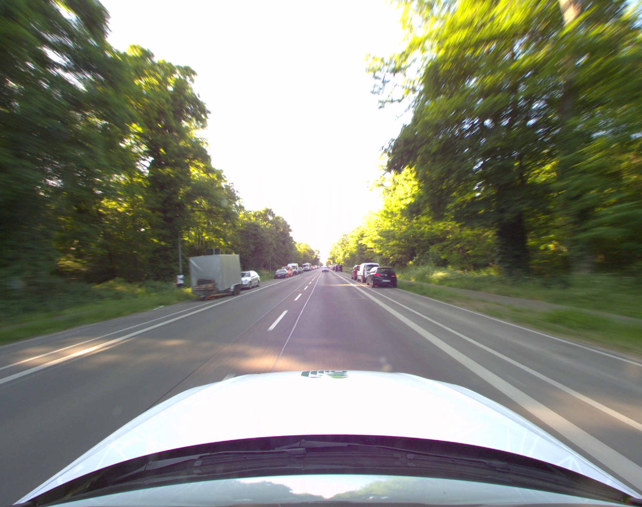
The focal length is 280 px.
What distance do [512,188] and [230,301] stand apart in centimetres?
1468

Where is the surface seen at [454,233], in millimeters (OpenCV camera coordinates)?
(11540, -1691, 24257)

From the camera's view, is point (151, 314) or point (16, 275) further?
point (16, 275)

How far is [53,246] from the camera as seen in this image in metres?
14.0

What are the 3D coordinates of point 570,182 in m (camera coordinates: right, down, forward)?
(8.93, -2.49, 10.14)

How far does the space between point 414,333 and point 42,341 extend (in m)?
9.07

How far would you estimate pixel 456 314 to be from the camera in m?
8.45

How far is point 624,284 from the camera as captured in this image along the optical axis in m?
9.09

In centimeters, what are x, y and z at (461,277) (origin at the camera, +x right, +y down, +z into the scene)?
(956, 162, 1902)

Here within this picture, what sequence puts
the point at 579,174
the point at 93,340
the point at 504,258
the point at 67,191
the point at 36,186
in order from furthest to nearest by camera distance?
the point at 504,258 → the point at 67,191 → the point at 36,186 → the point at 579,174 → the point at 93,340

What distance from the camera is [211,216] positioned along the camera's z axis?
2583 centimetres

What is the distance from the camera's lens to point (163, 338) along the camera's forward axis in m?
6.38

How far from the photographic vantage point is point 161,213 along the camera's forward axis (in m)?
24.3

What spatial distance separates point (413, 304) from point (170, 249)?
21.4 meters

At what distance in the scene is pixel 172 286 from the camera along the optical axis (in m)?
22.8

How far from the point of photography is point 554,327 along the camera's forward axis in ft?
21.4

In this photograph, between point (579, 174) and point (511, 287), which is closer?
point (579, 174)

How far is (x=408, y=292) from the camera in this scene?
15.0 metres

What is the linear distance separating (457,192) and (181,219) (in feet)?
67.9

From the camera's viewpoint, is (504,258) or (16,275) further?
(504,258)

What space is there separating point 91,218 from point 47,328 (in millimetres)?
21467

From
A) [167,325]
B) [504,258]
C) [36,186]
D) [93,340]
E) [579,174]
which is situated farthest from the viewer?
[504,258]

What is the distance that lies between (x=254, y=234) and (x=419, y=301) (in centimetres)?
4473
